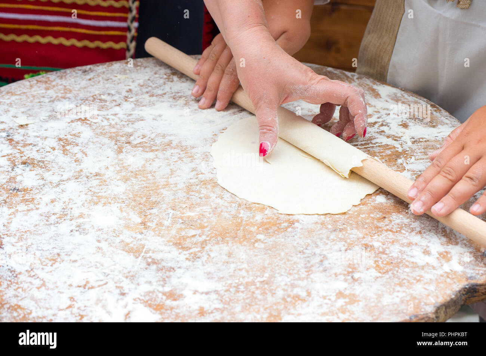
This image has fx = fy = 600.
Question: If I'm looking through this camera, how far away is the rolled dough at <283, 174> (metres)? No need to be exact.
Answer: 0.77

